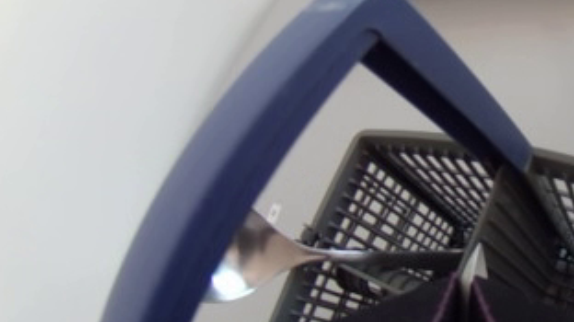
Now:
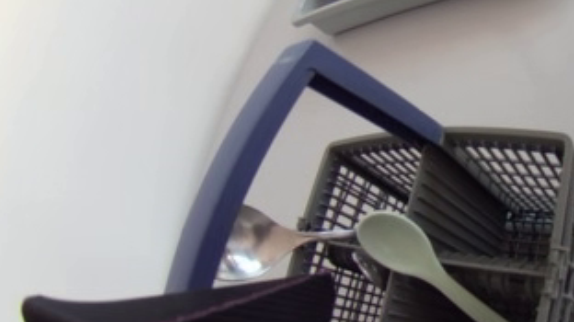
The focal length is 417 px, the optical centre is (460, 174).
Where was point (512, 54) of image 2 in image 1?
out of view
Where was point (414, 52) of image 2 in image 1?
[467, 28]
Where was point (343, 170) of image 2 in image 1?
[371, 168]
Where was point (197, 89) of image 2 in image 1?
[214, 27]
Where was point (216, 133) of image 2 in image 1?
[226, 78]
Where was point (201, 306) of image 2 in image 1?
on the gripper
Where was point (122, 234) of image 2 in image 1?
[106, 174]
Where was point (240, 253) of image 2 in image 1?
[219, 266]
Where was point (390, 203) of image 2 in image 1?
[423, 215]
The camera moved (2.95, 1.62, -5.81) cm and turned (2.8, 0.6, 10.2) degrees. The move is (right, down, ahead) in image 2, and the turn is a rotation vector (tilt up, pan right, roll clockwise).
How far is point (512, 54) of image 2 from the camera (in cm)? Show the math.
Same point in image 1: out of view, so can't triangulate
Estimated depth ≈ 36.3 cm
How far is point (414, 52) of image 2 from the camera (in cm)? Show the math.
Same point in image 1: (467, 28)
Lens distortion: too large to triangulate
Estimated depth ≈ 42.7 cm
